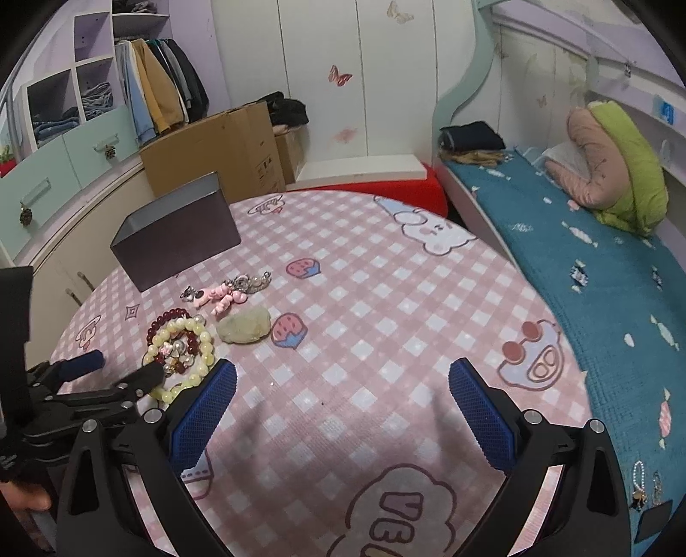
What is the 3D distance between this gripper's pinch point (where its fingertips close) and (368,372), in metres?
0.034

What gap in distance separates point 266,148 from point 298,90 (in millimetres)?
575

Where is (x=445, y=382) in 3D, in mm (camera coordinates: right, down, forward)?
(61, 57, 143)

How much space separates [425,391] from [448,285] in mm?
91

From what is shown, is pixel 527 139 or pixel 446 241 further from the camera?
pixel 527 139

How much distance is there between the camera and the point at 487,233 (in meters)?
0.810

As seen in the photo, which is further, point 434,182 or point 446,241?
point 434,182

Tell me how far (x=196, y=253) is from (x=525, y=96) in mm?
1808

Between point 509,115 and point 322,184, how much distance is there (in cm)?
121.2

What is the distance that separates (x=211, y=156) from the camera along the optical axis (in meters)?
0.716

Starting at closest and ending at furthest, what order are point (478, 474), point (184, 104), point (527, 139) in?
point (478, 474)
point (184, 104)
point (527, 139)

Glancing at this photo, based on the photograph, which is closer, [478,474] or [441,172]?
[478,474]

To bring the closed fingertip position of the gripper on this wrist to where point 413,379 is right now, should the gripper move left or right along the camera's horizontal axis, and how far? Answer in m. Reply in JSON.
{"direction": "right", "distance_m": 0.040}

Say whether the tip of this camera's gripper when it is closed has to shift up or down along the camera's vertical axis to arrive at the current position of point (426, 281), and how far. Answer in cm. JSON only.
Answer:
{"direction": "up", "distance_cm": 4.1}

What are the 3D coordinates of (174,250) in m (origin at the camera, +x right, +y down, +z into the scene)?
(-0.183, -0.039, 0.242)

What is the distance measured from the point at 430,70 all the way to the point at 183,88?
1268 mm

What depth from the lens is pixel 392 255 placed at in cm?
23.2

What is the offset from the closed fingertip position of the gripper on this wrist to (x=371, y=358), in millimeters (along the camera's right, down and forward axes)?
(16, 8, 34)

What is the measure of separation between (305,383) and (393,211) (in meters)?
0.212

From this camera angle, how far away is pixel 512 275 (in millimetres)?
195

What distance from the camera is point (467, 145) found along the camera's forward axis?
105.7 centimetres

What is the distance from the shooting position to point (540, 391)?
124 millimetres

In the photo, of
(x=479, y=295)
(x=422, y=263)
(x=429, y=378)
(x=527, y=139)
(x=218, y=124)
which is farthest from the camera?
(x=527, y=139)

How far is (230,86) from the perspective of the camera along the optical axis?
1.062 m

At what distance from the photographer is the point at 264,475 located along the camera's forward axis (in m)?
0.114

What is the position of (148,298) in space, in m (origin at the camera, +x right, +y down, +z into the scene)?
(-0.215, 0.012, 0.234)

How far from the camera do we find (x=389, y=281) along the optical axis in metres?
0.210
